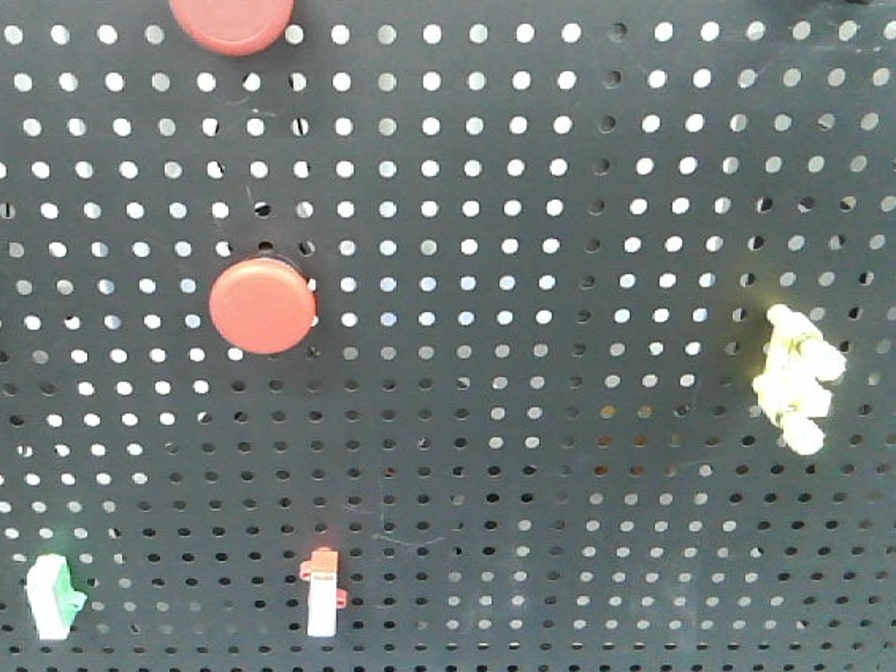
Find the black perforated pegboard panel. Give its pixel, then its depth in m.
(546, 200), 0.294 m
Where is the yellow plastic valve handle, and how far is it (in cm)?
(792, 392), 30.1 cm
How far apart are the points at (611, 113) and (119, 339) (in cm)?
21.1
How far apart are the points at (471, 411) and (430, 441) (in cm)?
2.4
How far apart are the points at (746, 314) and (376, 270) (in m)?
0.15
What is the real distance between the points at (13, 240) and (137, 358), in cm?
6.6
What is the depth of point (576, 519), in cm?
36.5
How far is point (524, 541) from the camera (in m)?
0.37
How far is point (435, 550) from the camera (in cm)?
37.2
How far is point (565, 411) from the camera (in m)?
0.34
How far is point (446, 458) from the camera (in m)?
0.35
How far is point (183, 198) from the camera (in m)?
0.29
